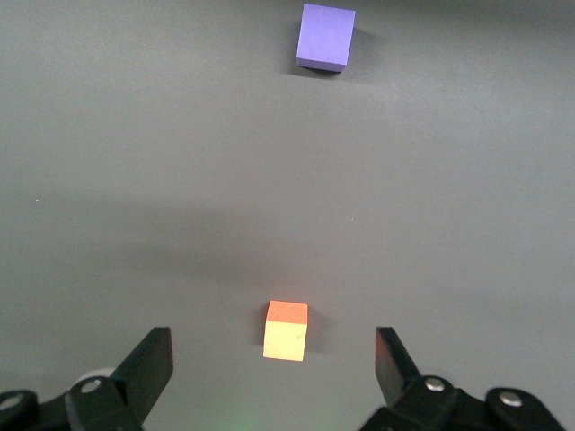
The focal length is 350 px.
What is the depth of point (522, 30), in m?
0.45
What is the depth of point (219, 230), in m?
0.53
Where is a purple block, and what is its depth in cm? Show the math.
Pixel: (326, 30)
Opposite edges: (299, 34), (351, 42)
Size in the image = √((351 − 299)² + (42 − 34)²) = 53 px
Real size ≈ 6.1 cm
Depth = focal length × real size ÷ size in the image = 350 × 6.1 ÷ 53 = 40.3 cm
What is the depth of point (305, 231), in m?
0.52
